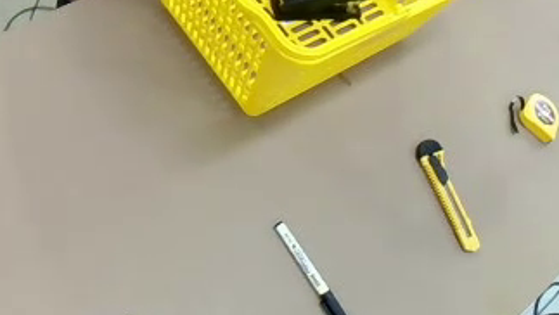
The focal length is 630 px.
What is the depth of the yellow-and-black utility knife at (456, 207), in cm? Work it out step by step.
Actual size ≈ 14.5 cm
Opposite edges: (423, 141), (477, 249)
Apparent size = sqrt((477 - 423)^2 + (249 - 141)^2) = 121 px
Depth = focal length * actual size / apparent size = 630 * 14.5 / 121 = 75.5 cm
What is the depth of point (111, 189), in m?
0.62
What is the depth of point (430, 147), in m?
0.73
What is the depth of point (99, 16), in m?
0.67
